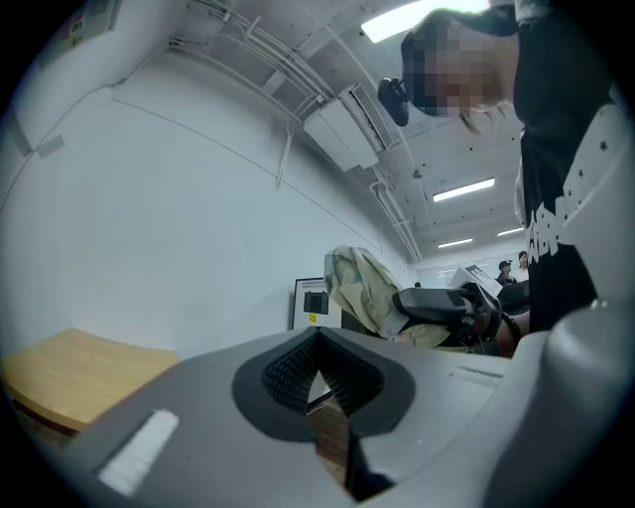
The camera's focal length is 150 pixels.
Range to the spot at (354, 171)?
a. 98.0 inches
b. 47.5 inches
c. 68.2 inches
d. 33.1 inches
a. 98.0 inches
Range to the spot at (230, 180)?
a. 17.4 inches
b. 36.6 inches
b. 36.6 inches
Range to the spot at (404, 255)?
a. 192.7 inches
b. 133.0 inches
c. 404.2 inches
d. 279.1 inches
a. 192.7 inches
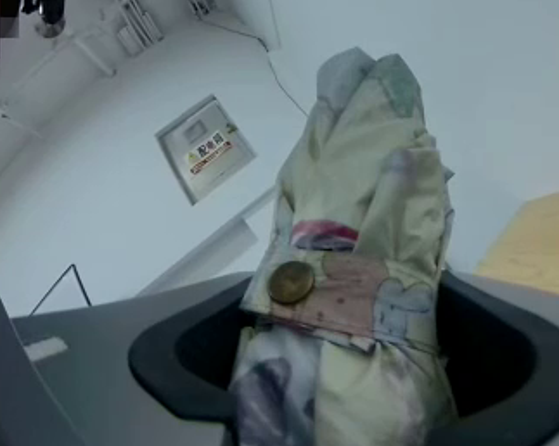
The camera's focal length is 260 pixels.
Range to the spot at (462, 139)?
a. 10.8 inches
b. 23.6 inches
b. 23.6 inches
Range to the spot at (301, 318)?
a. 0.6 inches
b. 2.9 inches
c. 6.1 inches
d. 1.4 inches
b. 2.9 inches
Range to the spot at (554, 220)?
a. 59.2 inches
b. 23.3 inches
c. 14.6 inches
d. 37.1 inches
c. 14.6 inches
